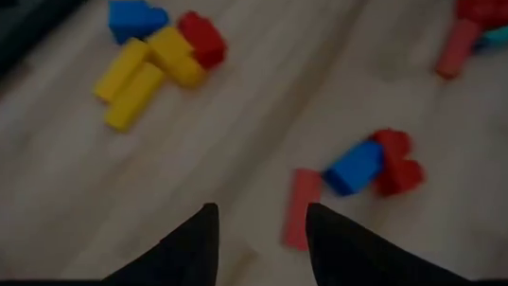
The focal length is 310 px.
Q1. To widen the gap between the red brick near [399, 163] and the red bar, which way in the picture should the red brick near [399, 163] be slid, left or right?
A1. right

Q2. Cutting a strip off one side of this photo to lose the red bar but keep the red brick near [399, 163], which side should I cut, left or right?
A2. left

